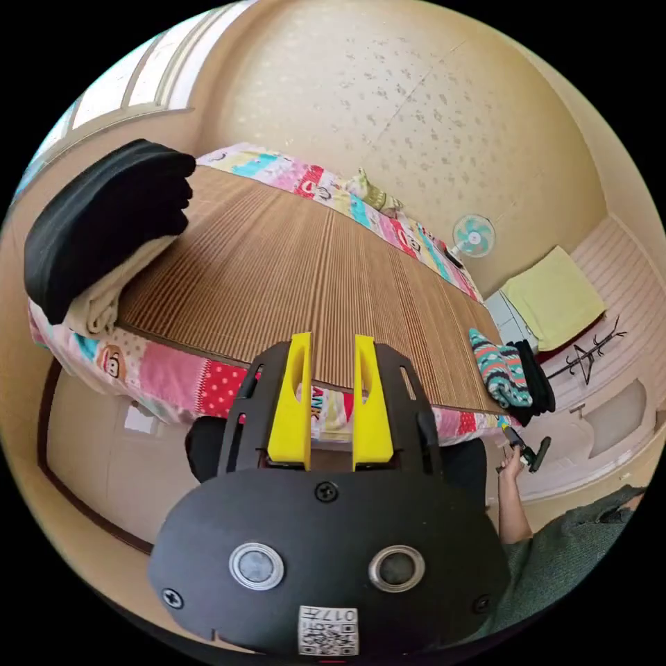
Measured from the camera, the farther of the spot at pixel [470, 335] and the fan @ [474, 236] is the fan @ [474, 236].
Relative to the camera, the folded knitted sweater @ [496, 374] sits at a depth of 73.9 cm.
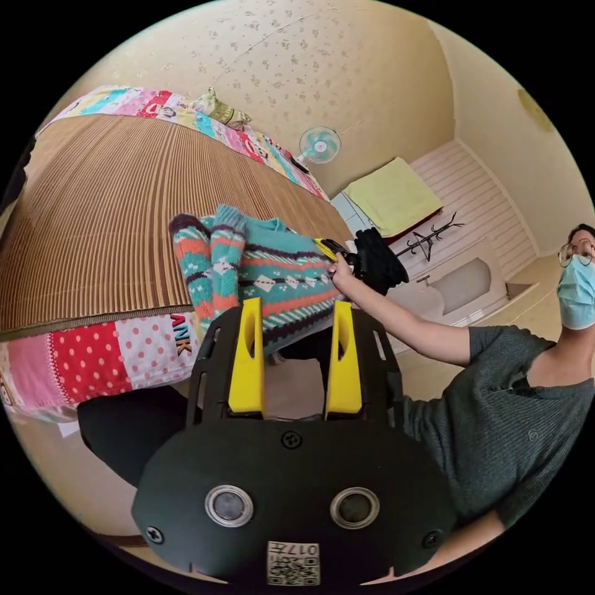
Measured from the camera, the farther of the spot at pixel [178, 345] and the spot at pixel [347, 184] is the spot at pixel [347, 184].
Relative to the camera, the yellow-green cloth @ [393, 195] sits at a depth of 206.7 cm.
